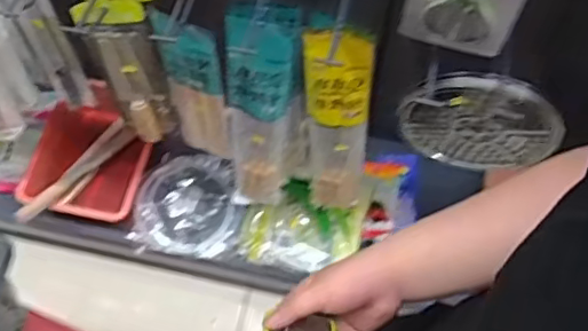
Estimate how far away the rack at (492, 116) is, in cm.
93.8
